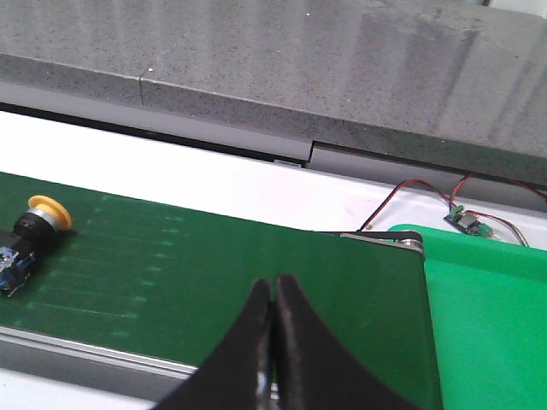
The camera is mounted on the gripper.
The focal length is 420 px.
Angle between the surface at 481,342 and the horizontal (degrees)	2
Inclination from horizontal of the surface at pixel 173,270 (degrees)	1
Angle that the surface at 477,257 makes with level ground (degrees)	74
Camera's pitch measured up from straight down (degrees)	48
